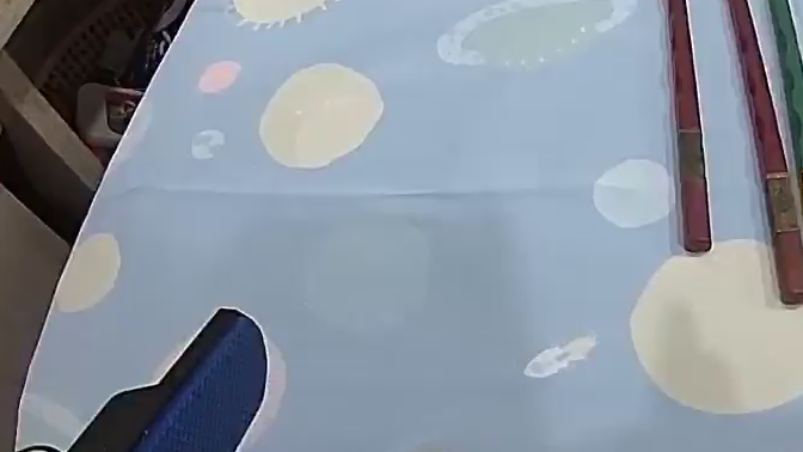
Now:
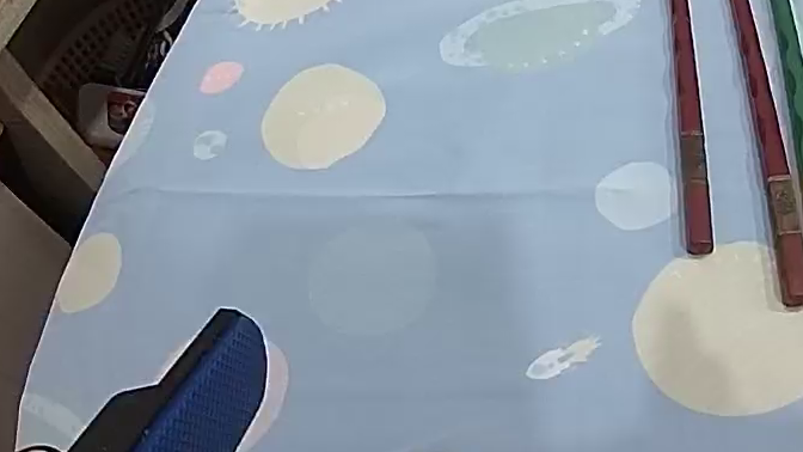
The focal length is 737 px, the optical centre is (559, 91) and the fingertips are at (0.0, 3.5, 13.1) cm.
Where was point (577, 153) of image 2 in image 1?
[574, 151]
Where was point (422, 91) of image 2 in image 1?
[419, 89]
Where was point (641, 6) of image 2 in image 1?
[638, 3]
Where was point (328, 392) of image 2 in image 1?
[326, 390]
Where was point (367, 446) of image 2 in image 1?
[366, 444]
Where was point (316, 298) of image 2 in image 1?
[312, 296]
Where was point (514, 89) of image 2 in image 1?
[511, 86]
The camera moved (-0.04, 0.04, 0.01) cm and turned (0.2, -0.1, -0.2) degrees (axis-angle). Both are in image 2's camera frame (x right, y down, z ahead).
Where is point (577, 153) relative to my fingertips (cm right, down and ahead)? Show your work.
In image 1: (574, 151)
Lens distortion: small
With the camera's turn undone = (574, 151) rotated by (-0.2, 0.1, 0.2) degrees = (575, 154)
Shift in x = 575 - 577 = -2 px, too small to triangulate
Depth: about 23.3 cm
Right of the camera = (x - centre x) * depth / focal length = (577 - 559) * 23.3 / 737 = 0.6 cm
Down from the camera = (y - centre y) * depth / focal length = (153 - 91) * 23.3 / 737 = 2.0 cm
From the fingertips = (right, down, depth) - fingertips = (0.6, 2.0, 23.3) - (0.0, 3.5, 13.1) = (0.6, -1.5, 10.2) cm
Would the fingertips close on that exact spot? no
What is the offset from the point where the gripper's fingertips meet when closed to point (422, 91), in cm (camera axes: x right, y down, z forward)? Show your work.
In image 1: (419, 89)
Lens distortion: small
With the camera's turn undone = (419, 89) rotated by (-0.2, 0.1, 0.2) degrees = (420, 91)
Shift in x = 420 - 422 = -2 px, too small to triangulate
Depth: about 26.1 cm
Right of the camera = (x - centre x) * depth / focal length = (422 - 559) * 26.1 / 737 = -4.9 cm
Down from the camera = (y - centre y) * depth / focal length = (91 - 91) * 26.1 / 737 = 0.0 cm
From the fingertips = (right, down, depth) - fingertips = (-4.9, 0.0, 26.1) - (0.0, 3.5, 13.1) = (-4.9, -3.5, 13.0) cm
Would the fingertips close on that exact spot? no
